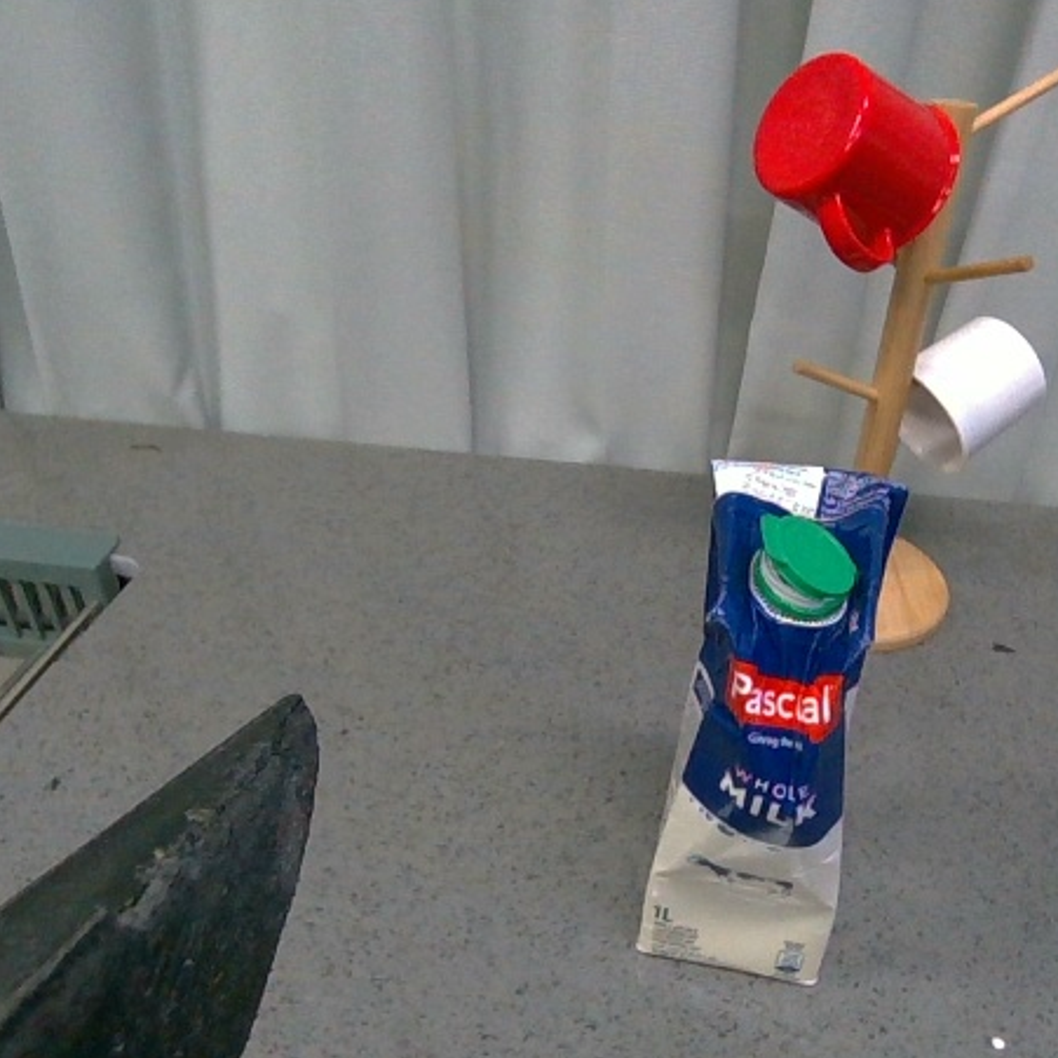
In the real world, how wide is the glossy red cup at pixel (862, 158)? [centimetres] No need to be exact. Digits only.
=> 9
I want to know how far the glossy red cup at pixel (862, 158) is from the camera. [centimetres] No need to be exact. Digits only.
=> 40
